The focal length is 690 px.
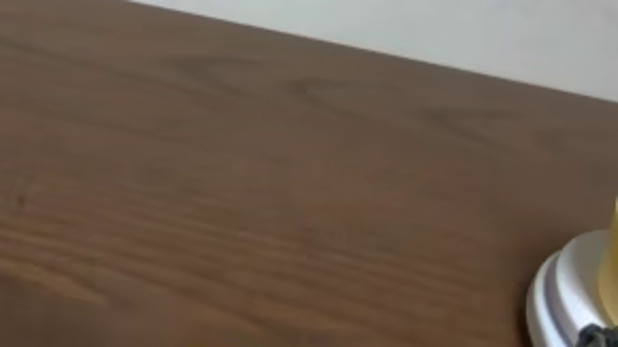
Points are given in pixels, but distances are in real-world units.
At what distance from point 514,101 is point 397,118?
0.134 metres

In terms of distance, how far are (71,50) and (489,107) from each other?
0.335 m

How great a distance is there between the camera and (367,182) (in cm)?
44.7

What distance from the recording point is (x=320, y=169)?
445mm

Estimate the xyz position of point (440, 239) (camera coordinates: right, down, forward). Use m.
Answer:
(0.075, 0.038, 0.415)

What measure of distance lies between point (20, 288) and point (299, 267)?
13.8 cm

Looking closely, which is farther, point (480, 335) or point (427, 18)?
point (427, 18)

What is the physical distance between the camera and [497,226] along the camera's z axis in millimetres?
441

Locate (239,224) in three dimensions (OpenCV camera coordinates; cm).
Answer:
(-3.9, 2.8, 37.9)

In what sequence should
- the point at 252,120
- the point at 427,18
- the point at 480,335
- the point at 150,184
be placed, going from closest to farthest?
the point at 480,335, the point at 150,184, the point at 252,120, the point at 427,18

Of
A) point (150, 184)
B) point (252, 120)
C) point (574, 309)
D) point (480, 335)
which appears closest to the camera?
point (574, 309)

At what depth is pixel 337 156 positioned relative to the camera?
18.21 inches

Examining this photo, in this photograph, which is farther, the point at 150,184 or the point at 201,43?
the point at 201,43

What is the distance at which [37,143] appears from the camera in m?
0.391

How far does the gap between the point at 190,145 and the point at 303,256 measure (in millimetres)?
110

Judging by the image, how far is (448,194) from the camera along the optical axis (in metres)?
0.457

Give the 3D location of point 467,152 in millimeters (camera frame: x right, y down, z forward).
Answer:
(113, -16, 512)

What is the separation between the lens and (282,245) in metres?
0.375

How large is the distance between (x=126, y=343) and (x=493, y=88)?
16.77 inches

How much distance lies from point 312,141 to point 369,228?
8.8 cm

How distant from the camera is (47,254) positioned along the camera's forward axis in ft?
1.064

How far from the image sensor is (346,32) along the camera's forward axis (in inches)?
24.23
